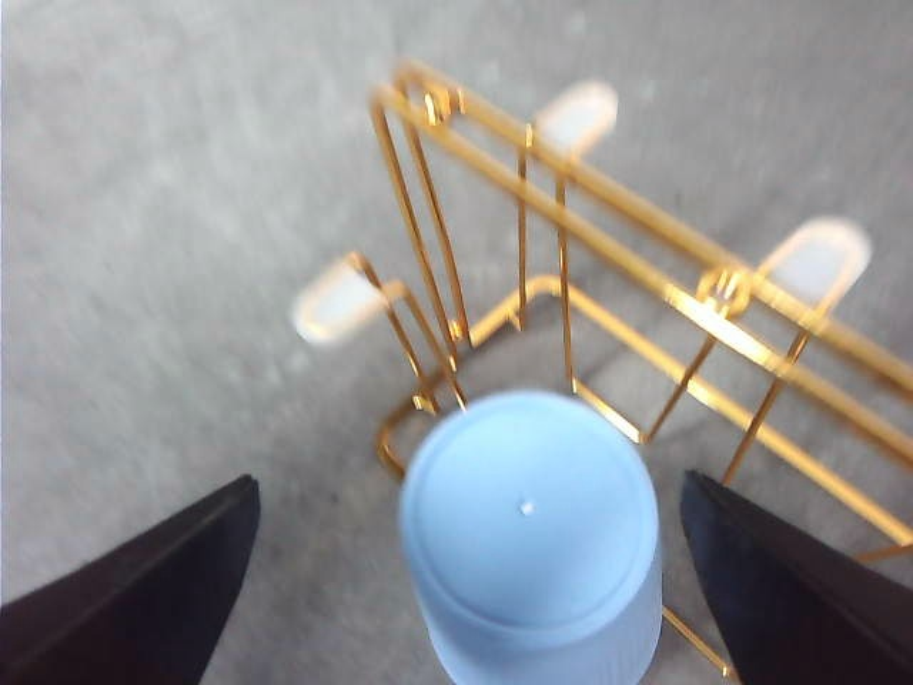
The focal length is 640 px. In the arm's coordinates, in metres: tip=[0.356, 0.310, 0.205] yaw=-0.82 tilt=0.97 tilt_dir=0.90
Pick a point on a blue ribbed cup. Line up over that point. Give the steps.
Blue ribbed cup: at (531, 521)
Where the gripper would land: (490, 526)
Offset right in the image ≈ 0.009 m
Offset up in the image ≈ 0.001 m
Image right, in the arm's axes = (cos(yaw), sin(yaw)) = (cos(-0.82), sin(-0.82)) = (0.682, -0.731)
Image up, in the arm's axes = (-sin(yaw), cos(yaw)) = (0.731, 0.682)
Move = offset right · image right + offset up · image up = 0.009 · (0.682, -0.731) + 0.001 · (0.731, 0.682) = (0.007, -0.006) m
New position = tip + move = (0.356, 0.310) + (0.007, -0.006) = (0.363, 0.304) m
Distance to move = √(0.007² + (-0.006)²) = 0.009 m
Lined up to begin with (within 0.02 m)? 0.009 < 0.02, so yes
